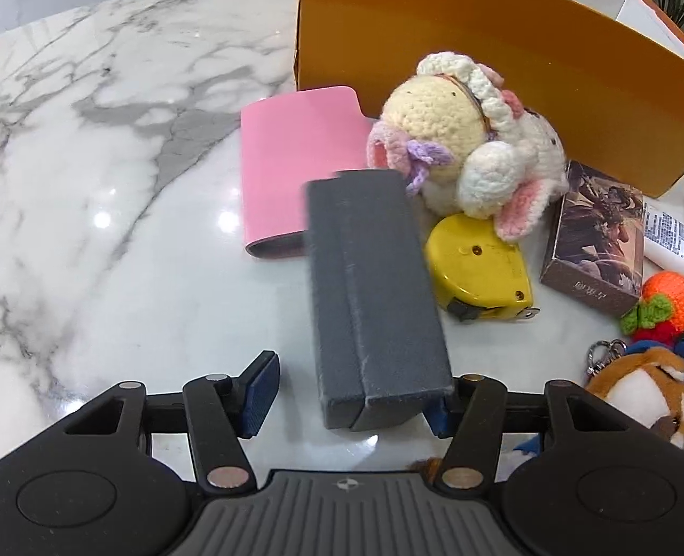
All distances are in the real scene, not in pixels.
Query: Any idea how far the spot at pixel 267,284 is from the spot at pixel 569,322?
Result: 16.0 cm
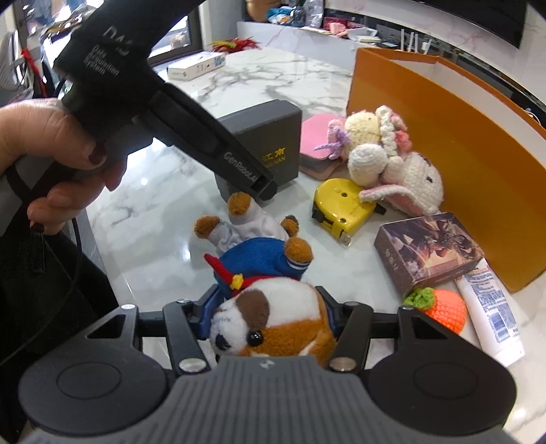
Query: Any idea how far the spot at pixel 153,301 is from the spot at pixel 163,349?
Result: 4.1 cm
